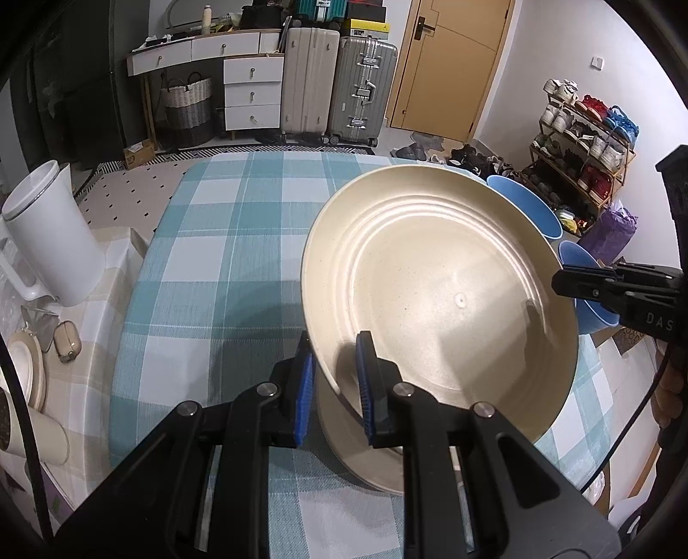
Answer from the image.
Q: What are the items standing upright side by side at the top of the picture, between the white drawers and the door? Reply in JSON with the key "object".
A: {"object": "suitcases"}
Q: Can you tell if the wooden door near (452, 64) is more than 0.9 meters away from the camera?
A: yes
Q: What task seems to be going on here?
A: A gripper seems to be handling a large cream plate, lifting it from or placing it onto another one on the table.
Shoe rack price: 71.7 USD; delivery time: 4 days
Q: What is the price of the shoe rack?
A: The shoe rack costs 71.7 USD.
Q: Need the closer of point (407, 143) and the teal checked tablecloth near (224, 266) to the camera.
A: teal checked tablecloth near (224, 266)
Q: How far does point (527, 135) lie from the point of view of this shot (m)? A rough figure will do. Number only.
A: 1.7
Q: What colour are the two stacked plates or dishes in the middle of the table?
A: They are cream or beige.
